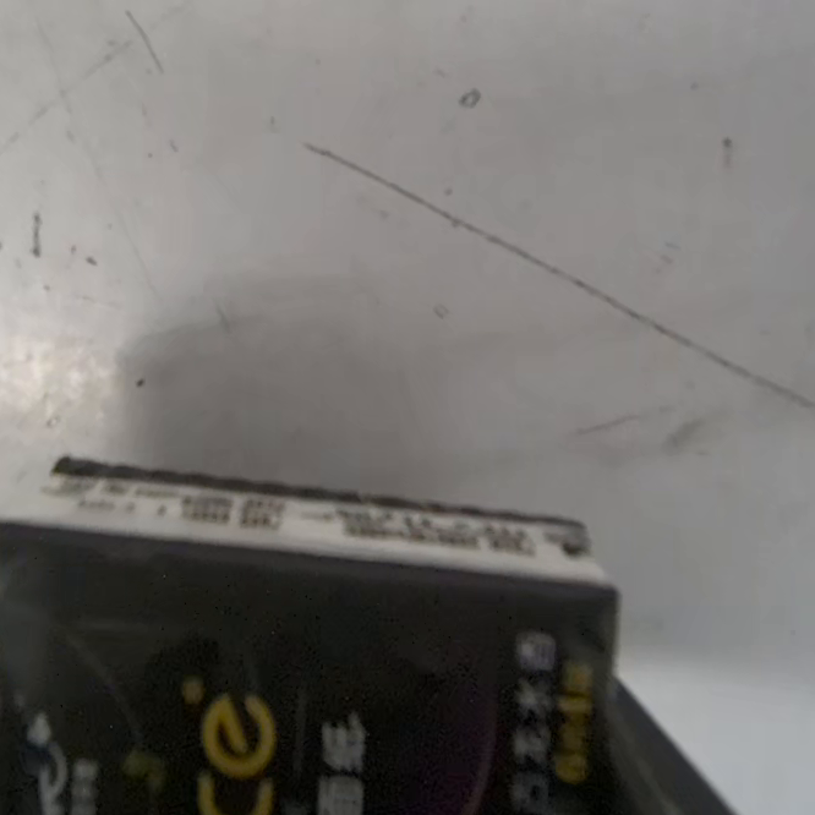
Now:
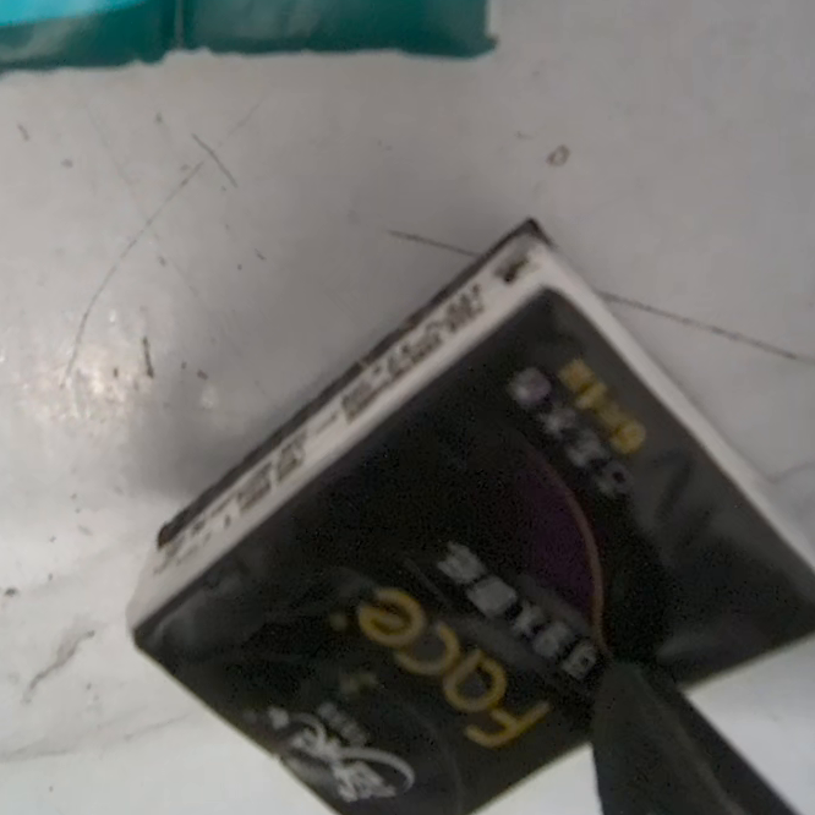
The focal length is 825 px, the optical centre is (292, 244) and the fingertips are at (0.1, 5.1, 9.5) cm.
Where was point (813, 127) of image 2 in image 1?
[683, 113]
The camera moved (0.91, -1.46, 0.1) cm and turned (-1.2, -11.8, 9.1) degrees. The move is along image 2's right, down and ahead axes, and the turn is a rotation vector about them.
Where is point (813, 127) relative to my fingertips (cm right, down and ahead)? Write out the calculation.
Match in image 1: (683, 113)
Lens distortion: small
Corrected for the turn = (683, 113) rotated by (1.2, 11.8, -9.1) degrees = (887, -6)
Disparity in y = -6 − 127 = -133 px
Pixels from centre = -6 − 244 = -250 px
Depth = (focal length × move down − pixels from centre × move ahead) ÷ disparity = (825 × (-1.46) − (-250) × 0.1) ÷ (-133) = (-1204.5 − (-25)) ÷ (-133) = -1179.5 ÷ (-133) = 8.9 cm
Right of the camera = (x − centre x) × depth ÷ focal length = (813 − 292) × 8.9 ÷ 825 = 5.6 cm
Down from the camera = (y − centre y) × depth ÷ focal length = (127 − 244) × 8.9 ÷ 825 = -1.3 cm
Offset = (right, down, depth) − fingertips = (5.6, -1.3, 8.9) − (0.1, 5.1, 9.5) = (5.5, -6.4, -0.6) cm
Between the fingers? no
